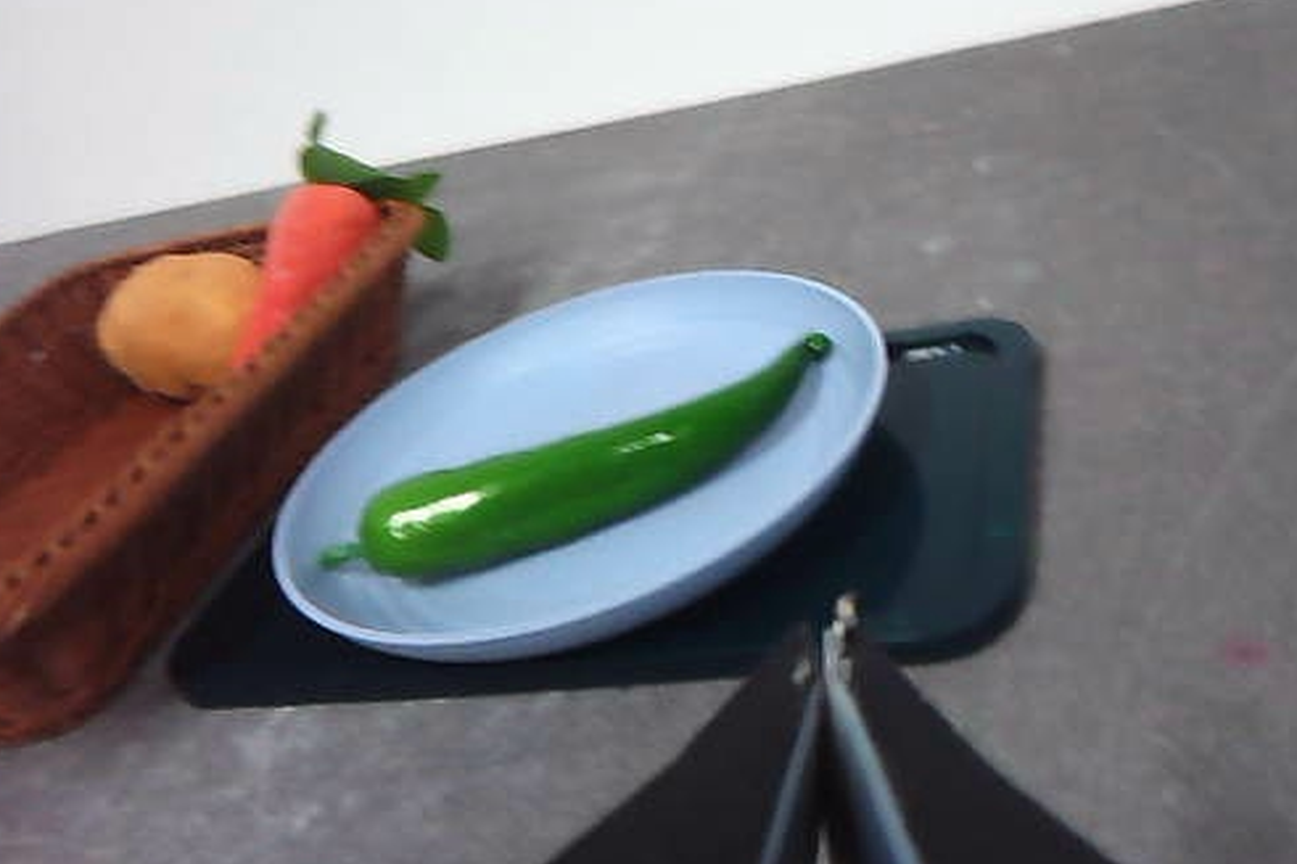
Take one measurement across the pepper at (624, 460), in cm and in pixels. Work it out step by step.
Real size ≈ 15.0 cm
Opposite edges: (329, 567), (789, 401)
Apparent size = √((789 - 329)² + (567 - 401)²) = 489 px
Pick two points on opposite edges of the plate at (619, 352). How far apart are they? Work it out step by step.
Real size ≈ 18.6 cm
Opposite edges: (297, 604), (878, 330)
Apparent size = √((878 - 297)² + (604 - 330)²) = 642 px
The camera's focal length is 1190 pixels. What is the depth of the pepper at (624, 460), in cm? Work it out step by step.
Distance = focal length · real size / apparent size = 1190 · 15.0 / 489 = 36.5 cm
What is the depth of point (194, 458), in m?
0.371
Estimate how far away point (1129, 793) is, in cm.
25.1
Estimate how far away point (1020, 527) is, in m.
0.322
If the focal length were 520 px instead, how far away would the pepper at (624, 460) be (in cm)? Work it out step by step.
Distance = focal length · real size / apparent size = 520 · 15.0 / 489 = 16.0 cm
